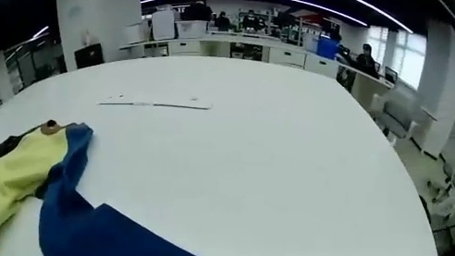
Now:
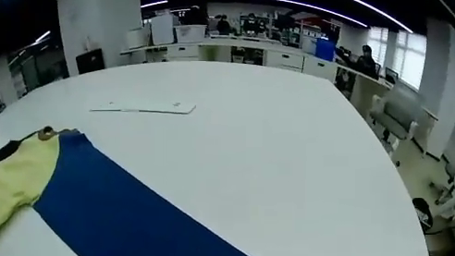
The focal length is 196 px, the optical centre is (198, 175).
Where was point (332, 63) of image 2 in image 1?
[333, 61]
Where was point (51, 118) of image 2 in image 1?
[52, 113]
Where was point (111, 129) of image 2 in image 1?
[122, 123]
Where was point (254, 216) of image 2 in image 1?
[289, 215]
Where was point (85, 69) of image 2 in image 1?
[84, 64]
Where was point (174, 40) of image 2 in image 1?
[175, 35]
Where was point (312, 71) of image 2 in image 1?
[314, 69]
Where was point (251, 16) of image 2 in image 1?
[250, 12]
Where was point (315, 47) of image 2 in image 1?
[317, 45]
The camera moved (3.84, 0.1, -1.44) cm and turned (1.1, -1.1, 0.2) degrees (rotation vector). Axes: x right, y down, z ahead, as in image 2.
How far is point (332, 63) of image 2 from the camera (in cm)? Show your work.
In image 1: (333, 61)
Lens distortion: too large to triangulate
Depth ≈ 144.0 cm
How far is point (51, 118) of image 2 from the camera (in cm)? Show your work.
In image 1: (52, 113)
Lens distortion: too large to triangulate
Depth ≈ 46.7 cm
